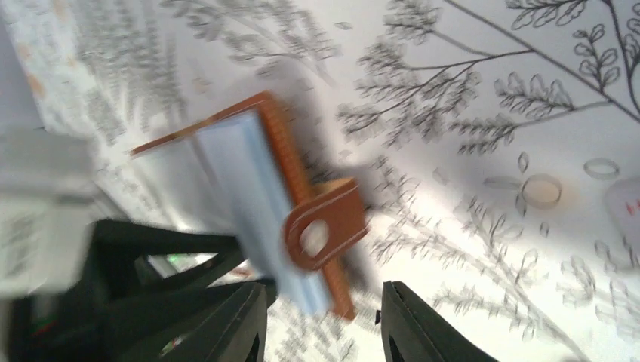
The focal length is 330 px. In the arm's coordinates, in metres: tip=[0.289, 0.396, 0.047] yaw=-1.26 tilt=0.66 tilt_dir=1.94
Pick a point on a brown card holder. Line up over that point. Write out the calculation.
Brown card holder: at (327, 201)
Where the gripper would land: (397, 230)
Offset right in the picture ≈ -0.017 m
Offset up in the picture ≈ 0.016 m
Picture right, in the arm's axes = (cos(yaw), sin(yaw)) = (cos(-1.26), sin(-1.26)) = (0.306, -0.952)
Picture up, in the arm's axes = (-sin(yaw), cos(yaw)) = (0.952, 0.306)
Move = offset right * picture right + offset up * picture up = -0.017 * (0.306, -0.952) + 0.016 * (0.952, 0.306) = (0.010, 0.021) m
New position = tip + move = (0.289, 0.396) + (0.010, 0.021) = (0.299, 0.417) m
Distance to move = sqrt(0.010^2 + 0.021^2) = 0.023 m
Lined up before the move (within 0.02 m)? 0.023 >= 0.02, so no
